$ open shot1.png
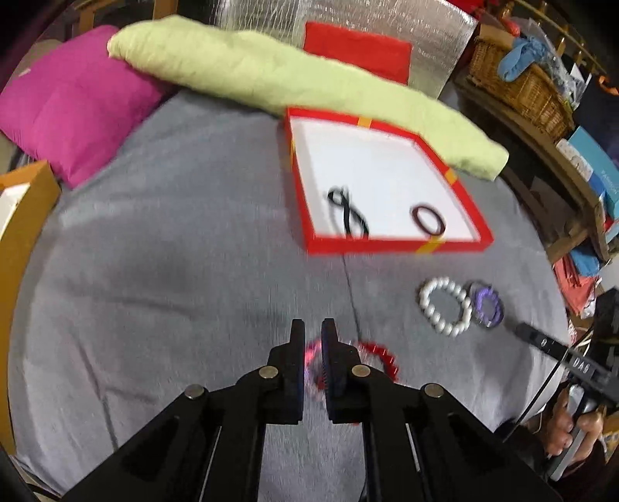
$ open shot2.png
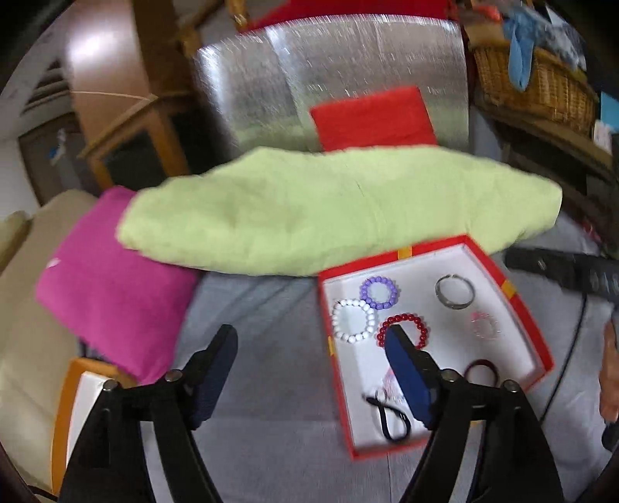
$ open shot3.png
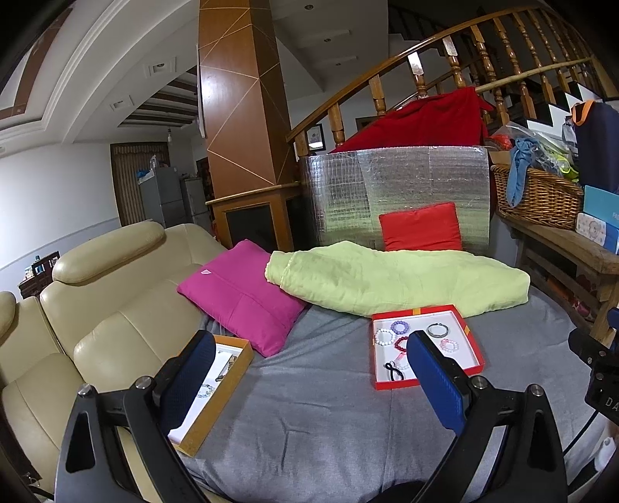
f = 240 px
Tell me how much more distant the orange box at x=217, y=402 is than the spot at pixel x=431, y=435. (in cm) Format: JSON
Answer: {"value_cm": 14.0}
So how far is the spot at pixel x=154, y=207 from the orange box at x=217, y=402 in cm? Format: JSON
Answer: {"value_cm": 439.7}
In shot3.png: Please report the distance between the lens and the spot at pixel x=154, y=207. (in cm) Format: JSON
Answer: {"value_cm": 365.8}
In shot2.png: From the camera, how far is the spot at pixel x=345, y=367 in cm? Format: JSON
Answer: {"value_cm": 27.0}
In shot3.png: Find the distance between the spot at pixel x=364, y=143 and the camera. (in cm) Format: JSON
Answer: {"value_cm": 106.5}
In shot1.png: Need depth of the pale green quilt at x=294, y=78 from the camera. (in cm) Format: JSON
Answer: {"value_cm": 27.6}
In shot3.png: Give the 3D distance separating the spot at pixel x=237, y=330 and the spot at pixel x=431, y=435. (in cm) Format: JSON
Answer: {"value_cm": 57.2}
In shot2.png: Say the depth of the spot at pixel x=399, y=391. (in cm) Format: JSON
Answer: {"value_cm": 22.8}
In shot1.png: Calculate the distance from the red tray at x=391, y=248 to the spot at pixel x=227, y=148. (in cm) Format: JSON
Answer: {"value_cm": 23.0}
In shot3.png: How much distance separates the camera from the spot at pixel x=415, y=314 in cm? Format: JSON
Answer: {"value_cm": 66.1}
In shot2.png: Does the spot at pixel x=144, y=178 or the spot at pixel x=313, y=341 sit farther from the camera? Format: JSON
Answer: {"value": "spot at pixel x=144, y=178"}
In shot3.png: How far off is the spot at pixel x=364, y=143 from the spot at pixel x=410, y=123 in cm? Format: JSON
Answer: {"value_cm": 27.2}
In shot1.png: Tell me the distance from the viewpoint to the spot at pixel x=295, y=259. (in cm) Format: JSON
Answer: {"value_cm": 20.3}
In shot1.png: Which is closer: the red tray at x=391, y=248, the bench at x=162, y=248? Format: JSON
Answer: {"value": "bench"}
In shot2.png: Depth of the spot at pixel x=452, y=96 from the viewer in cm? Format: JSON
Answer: {"value_cm": 60.0}
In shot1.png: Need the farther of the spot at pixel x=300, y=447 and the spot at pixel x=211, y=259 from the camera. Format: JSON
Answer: {"value": "spot at pixel x=211, y=259"}
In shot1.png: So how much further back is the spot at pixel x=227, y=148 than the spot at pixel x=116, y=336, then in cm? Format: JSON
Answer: {"value_cm": 13.2}
